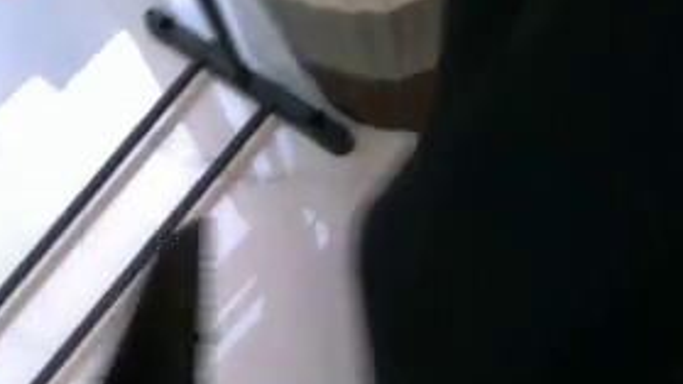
Measure the straight-line distance from point [319, 236] to point [226, 223]. In cm, please. Tell me briefly. The distance from point [319, 236] to point [226, 223] is 13.5 centimeters.
Between point [184, 74] and point [121, 121], how far is it, in cm? Tell me briefly. As the crow flies, point [121, 121] to point [184, 74] is 12.3 centimeters.
Can you tell me which is farther away, point [380, 45] or point [226, 223]? Tell me briefly. Looking at point [380, 45] and point [226, 223], the one further back is point [226, 223].
Let me check the distance from point [380, 45] to point [69, 18]. In cm, please. Tell me briefly. Going straight from point [380, 45] to point [69, 18] covers 63.8 centimeters.
